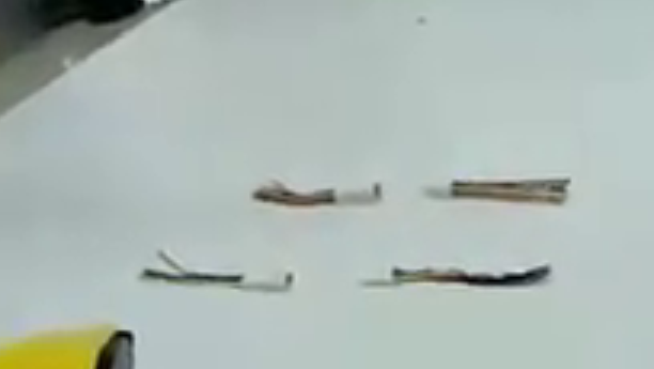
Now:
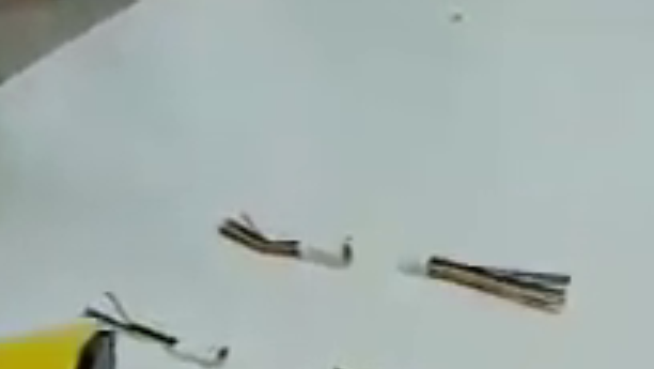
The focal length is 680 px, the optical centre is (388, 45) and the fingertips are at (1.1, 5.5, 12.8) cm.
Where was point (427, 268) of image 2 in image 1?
[450, 191]
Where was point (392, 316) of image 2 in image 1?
[429, 228]
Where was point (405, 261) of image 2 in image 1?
[429, 188]
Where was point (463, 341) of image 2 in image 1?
[493, 234]
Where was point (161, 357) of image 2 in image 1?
[227, 294]
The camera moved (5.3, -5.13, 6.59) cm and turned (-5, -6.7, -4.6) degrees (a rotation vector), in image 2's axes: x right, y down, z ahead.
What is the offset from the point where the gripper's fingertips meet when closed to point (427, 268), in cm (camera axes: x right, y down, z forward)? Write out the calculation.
In image 1: (450, 191)
Lens distortion: small
Corrected for the turn = (450, 191) rotated by (5, 6.7, 4.6) degrees = (520, 139)
Shift in y = 139 - 268 = -129 px
Pixels from centre = 139 - 45 = 94 px
Depth = (focal length * move down - pixels from centre * move ahead) / shift = (680 * (-5.13) - 94 * 6.59) / (-129) = (-3488.4 - 619.46) / (-129) = -4107.86 / (-129) = 31.8 cm
Right of the camera: about 1.9 cm
Down from the camera: about 10.9 cm
From the fingertips = (right, down, depth) - fingertips = (1.9, 10.9, 31.8) - (1.1, 5.5, 12.8) = (0.8, 5.4, 19.0) cm
Between the fingers? no
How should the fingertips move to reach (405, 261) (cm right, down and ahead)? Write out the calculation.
In image 1: (429, 188)
Lens distortion: small
Corrected for the turn = (429, 188) rotated by (5, 6.7, 4.6) degrees = (499, 134)
Shift in y = 134 - 261 = -127 px
Pixels from centre = 134 - 45 = 89 px
Depth = (focal length * move down - pixels from centre * move ahead) / shift = (680 * (-5.13) - 89 * 6.59) / (-127) = (-3488.4 - 586.51) / (-127) = -4074.91 / (-127) = 32.1 cm
Right of the camera: about 0.8 cm
Down from the camera: about 10.6 cm
From the fingertips = (right, down, depth) - fingertips = (0.8, 10.6, 32.1) - (1.1, 5.5, 12.8) = (-0.3, 5.1, 19.3) cm
Between the fingers? no
